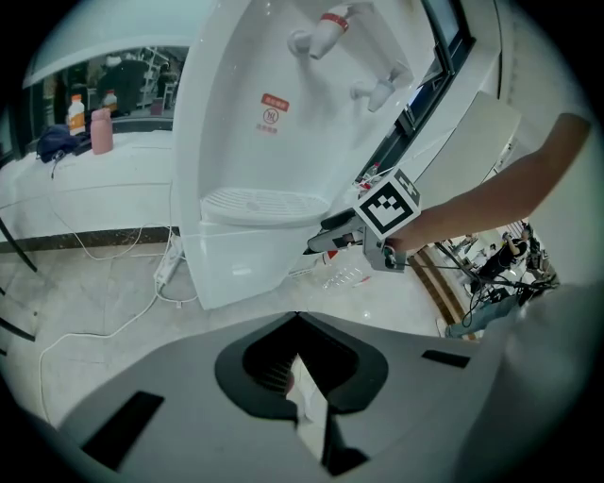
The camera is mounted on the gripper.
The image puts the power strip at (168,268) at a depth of 41.3cm.
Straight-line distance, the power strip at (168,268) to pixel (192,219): 45.2cm.
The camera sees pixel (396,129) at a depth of 95.4cm.
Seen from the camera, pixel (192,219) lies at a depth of 15.7cm.
